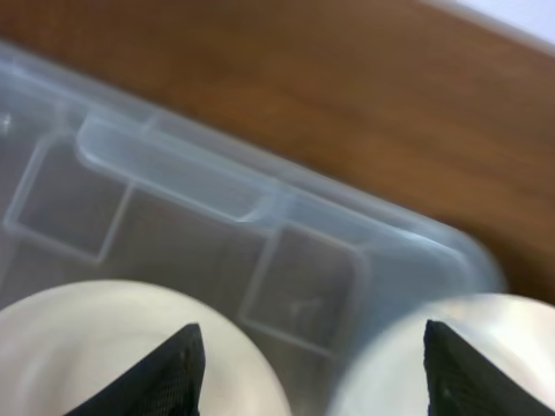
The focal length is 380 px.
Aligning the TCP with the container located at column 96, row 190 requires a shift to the left.
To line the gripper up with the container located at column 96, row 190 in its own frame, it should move 14.8 centimeters to the left and 2.7 centimeters down.
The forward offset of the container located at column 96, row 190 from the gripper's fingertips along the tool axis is 17.1 centimeters.
